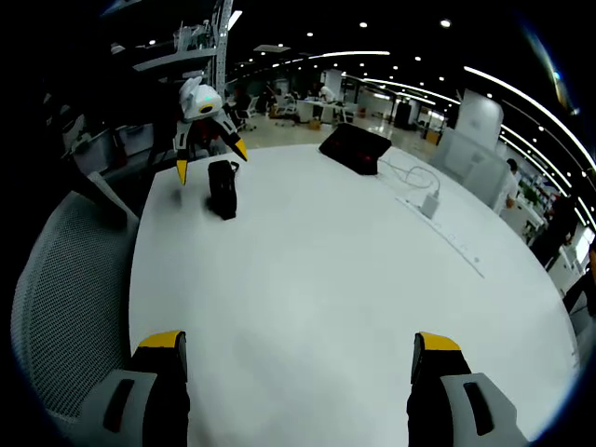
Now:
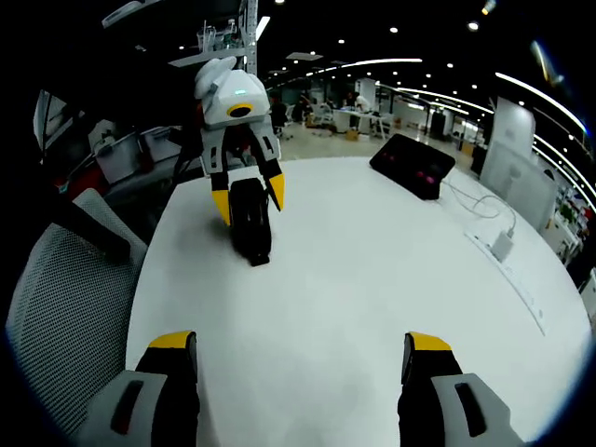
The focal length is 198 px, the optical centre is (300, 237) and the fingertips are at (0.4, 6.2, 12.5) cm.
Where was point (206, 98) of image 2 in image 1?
[185, 103]
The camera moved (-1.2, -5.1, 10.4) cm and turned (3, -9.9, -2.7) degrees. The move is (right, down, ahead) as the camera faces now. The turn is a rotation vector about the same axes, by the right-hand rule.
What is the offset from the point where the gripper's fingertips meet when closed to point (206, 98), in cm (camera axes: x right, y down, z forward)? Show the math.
Match in image 1: (185, 103)
Lens distortion: too large to triangulate
Depth ≈ 16.3 cm
Right of the camera ≈ -10.6 cm
Down from the camera ≈ -15.7 cm
From the fingertips = (right, down, depth) - fingertips = (-10.6, -15.7, 16.3) - (0.4, 6.2, 12.5) = (-11.0, -21.9, 3.8) cm
Between the fingers? no
